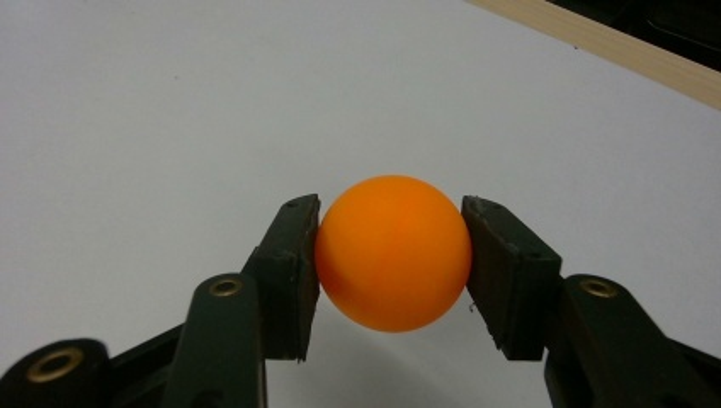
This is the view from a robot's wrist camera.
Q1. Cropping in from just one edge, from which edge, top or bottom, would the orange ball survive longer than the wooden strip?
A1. top

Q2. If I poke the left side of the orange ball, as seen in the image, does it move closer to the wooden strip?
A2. yes

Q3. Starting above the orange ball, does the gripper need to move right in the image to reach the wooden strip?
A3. yes

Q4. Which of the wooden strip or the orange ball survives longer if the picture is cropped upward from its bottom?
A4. the wooden strip

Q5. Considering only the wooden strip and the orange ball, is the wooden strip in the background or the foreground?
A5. the background

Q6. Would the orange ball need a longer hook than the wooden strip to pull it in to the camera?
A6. no

